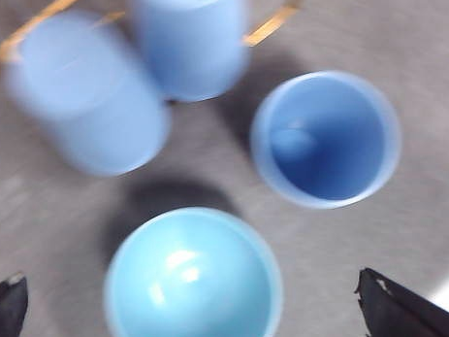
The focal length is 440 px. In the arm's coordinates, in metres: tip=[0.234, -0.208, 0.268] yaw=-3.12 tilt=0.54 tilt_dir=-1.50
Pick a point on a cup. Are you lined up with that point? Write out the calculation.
Cup: pixel (326, 132)
Where the gripper would land: (205, 269)
Gap right in the image ≈ 0.094 m
Gap up in the image ≈ 0.103 m
Image right, in the arm's axes = (cos(yaw), sin(yaw)) = (cos(-3.12), sin(-3.12)) = (-1.000, -0.022)
Image up, in the arm's axes = (-sin(yaw), cos(yaw)) = (0.022, -1.000)
Move = gap right · image right + gap up · image up = 0.094 · (-1.000, -0.022) + 0.103 · (0.022, -1.000) = (-0.092, -0.105) m
Goal = tip + move = (0.234, -0.208) + (-0.092, -0.105) = (0.142, -0.313) m
Length of the move = √((-0.092)² + (-0.105)²) = 0.140 m
Lined up (within 0.02 m)? 0.140 ≥ 0.02, so no
